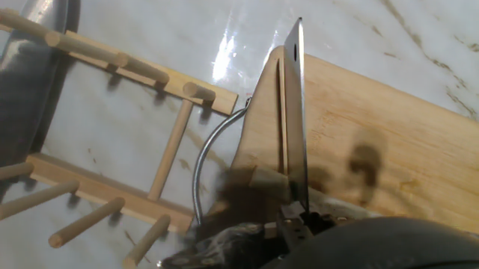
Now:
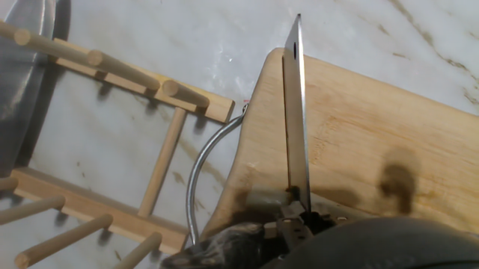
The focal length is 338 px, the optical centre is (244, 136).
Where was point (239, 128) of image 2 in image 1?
[241, 119]
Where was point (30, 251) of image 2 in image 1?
[61, 232]
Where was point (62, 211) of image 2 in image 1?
[76, 194]
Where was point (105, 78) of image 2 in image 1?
[116, 71]
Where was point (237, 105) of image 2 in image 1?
[240, 98]
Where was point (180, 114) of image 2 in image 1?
[188, 106]
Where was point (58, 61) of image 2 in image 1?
[70, 53]
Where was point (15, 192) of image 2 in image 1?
[31, 176]
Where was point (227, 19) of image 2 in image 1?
[233, 16]
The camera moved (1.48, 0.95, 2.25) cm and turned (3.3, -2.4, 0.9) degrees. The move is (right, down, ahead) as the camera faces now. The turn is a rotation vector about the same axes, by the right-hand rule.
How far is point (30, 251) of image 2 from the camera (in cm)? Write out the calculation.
In image 1: (61, 232)
Lens distortion: small
Without the rotation = (61, 232) rotated by (-3.3, 2.4, -0.9) degrees = (77, 254)
Parallax in x = 77 - 30 = 47 px
Pixels from centre = 77 - 244 = -167 px
Depth = (focal length * move right - pixels from centre * move ahead) / parallax = (338 * 1.48 - (-167) * 2.25) / 47 = (500.24 - (-375.75)) / 47 = 875.99 / 47 = 18.6 cm
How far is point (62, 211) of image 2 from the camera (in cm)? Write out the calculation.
In image 1: (76, 194)
Lens distortion: small
Without the rotation = (76, 194) rotated by (-3.3, 2.4, -0.9) degrees = (93, 215)
Parallax in x = 93 - 62 = 31 px
Pixels from centre = 93 - 244 = -151 px
Depth = (focal length * move right - pixels from centre * move ahead) / parallax = (338 * 1.48 - (-151) * 2.25) / 31 = (500.24 - (-339.75)) / 31 = 839.99 / 31 = 27.1 cm
